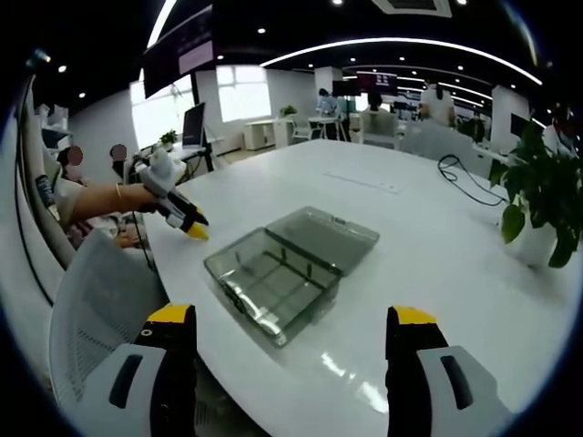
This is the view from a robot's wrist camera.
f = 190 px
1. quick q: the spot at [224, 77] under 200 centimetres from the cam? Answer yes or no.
No.
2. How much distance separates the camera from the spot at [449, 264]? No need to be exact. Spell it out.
Twenty-five centimetres.
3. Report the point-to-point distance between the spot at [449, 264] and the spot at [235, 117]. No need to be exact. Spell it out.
Five hundred twenty-eight centimetres.
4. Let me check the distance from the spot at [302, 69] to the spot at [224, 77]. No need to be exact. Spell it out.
Two hundred sixty-one centimetres.
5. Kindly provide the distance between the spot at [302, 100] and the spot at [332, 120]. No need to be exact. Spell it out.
Two hundred seventy centimetres.
